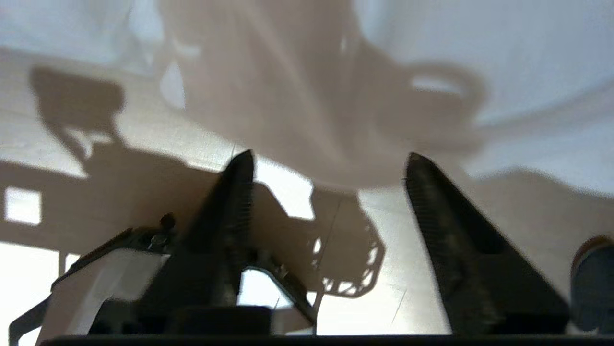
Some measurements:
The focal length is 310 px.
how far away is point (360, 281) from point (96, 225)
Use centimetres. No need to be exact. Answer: roughly 69cm
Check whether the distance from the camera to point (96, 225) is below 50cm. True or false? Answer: false
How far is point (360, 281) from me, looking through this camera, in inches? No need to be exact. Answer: roughly 33in
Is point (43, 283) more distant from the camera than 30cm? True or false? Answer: true
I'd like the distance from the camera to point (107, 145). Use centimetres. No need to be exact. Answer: roughly 71cm
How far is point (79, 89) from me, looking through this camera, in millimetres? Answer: roughly 672mm
